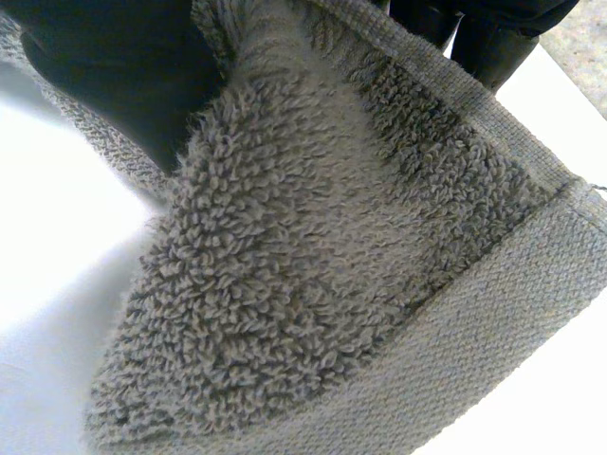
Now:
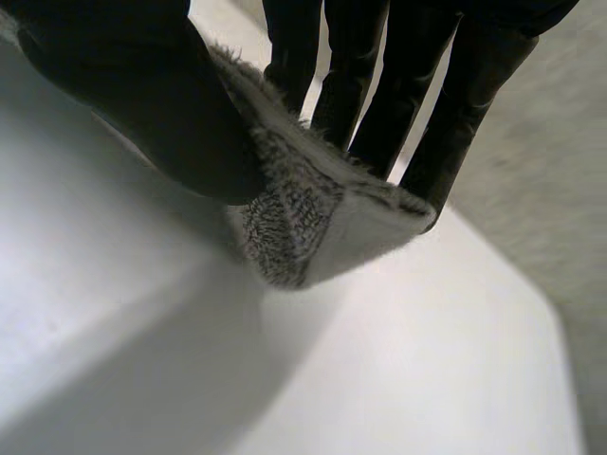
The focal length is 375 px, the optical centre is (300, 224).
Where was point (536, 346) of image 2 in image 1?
out of view
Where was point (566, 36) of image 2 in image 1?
out of view
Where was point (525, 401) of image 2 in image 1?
out of view
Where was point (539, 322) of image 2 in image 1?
out of view
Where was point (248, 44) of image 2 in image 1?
out of view
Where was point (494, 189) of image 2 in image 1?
out of view
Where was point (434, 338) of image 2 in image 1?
out of view
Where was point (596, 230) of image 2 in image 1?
out of view
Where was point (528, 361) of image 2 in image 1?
out of view
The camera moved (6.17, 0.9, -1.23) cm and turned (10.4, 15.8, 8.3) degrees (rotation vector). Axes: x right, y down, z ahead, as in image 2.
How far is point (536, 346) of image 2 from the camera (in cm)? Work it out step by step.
Same point in image 1: out of view, so can't triangulate
Estimated depth ≈ 50.8 cm
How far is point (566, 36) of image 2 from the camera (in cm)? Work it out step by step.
Same point in image 1: out of view, so can't triangulate
Estimated depth ≈ 51.3 cm
